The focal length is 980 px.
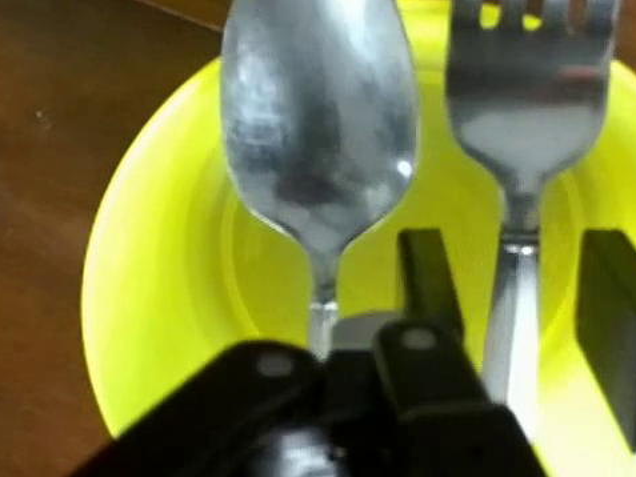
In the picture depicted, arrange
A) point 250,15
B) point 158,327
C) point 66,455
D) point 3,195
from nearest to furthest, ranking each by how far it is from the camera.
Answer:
1. point 250,15
2. point 158,327
3. point 3,195
4. point 66,455

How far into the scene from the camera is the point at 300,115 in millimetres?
156

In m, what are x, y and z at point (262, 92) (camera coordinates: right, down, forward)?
(-0.009, -0.023, 0.155)

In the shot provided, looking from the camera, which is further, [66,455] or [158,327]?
[66,455]

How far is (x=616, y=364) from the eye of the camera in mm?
153

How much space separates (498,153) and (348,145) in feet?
0.090

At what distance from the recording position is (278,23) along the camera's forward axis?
151 mm

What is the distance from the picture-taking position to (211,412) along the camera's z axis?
0.365ft

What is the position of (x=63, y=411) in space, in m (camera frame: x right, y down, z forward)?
(-0.062, 0.042, 0.241)

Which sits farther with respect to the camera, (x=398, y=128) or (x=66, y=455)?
(x=66, y=455)

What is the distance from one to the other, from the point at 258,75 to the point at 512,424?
7.5 centimetres

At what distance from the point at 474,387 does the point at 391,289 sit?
0.110 m

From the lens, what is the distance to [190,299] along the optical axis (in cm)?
20.7

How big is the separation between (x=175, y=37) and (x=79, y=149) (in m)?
0.034

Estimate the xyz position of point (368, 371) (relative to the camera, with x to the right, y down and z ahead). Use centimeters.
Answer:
(0.7, 1.7, 12.7)

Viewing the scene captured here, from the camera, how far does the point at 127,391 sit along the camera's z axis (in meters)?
0.185

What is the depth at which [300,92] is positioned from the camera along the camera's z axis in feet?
0.507

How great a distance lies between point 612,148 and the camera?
193mm

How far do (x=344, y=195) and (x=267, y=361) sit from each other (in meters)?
0.048

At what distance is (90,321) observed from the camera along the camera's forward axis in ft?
0.572

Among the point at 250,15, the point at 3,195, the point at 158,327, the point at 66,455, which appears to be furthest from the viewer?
the point at 66,455

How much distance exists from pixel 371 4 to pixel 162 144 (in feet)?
0.154
